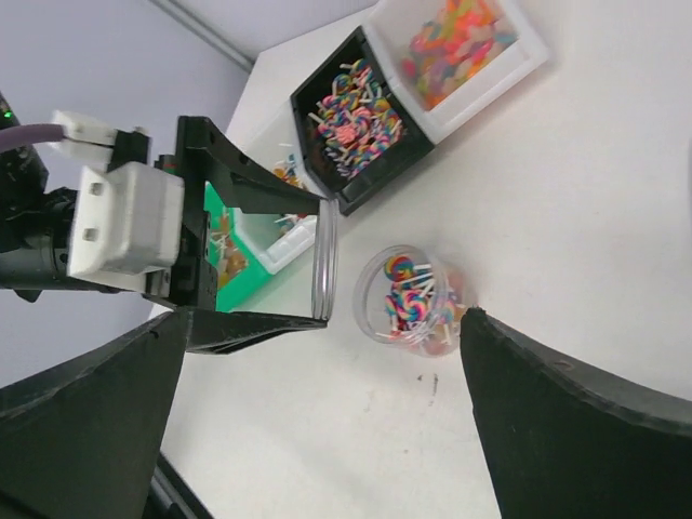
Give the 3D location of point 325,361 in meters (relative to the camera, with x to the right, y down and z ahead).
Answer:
(-0.021, 0.106, 0.482)

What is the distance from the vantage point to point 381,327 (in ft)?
1.263

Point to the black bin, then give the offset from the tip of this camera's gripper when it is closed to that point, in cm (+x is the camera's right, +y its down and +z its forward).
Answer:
[357, 120], offset (2.0, -18.1, 39.8)

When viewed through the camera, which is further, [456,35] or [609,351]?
[456,35]

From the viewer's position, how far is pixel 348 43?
529mm

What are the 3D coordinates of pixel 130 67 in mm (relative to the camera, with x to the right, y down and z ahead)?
(-380, -338, 802)

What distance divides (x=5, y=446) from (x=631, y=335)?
336 millimetres

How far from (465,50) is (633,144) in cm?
19.2

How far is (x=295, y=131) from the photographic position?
540mm

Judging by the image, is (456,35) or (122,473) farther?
(456,35)

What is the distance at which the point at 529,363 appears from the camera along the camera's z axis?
0.329 ft

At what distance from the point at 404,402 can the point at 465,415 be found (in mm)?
58

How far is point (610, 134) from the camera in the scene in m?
0.365

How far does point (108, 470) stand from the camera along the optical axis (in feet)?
0.311

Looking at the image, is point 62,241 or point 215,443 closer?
point 62,241

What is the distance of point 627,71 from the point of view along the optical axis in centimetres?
37.5

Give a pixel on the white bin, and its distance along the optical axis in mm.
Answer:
(455, 32), 487 mm

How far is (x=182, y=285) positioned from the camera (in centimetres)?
26.8

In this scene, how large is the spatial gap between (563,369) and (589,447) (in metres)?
0.022

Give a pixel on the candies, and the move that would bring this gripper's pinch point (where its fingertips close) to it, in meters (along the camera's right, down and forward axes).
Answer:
[408, 297], offset (0.058, 0.012, 0.232)

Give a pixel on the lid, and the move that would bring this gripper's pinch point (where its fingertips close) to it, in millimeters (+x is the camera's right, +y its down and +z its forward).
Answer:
(324, 261), offset (-6, -18, 143)
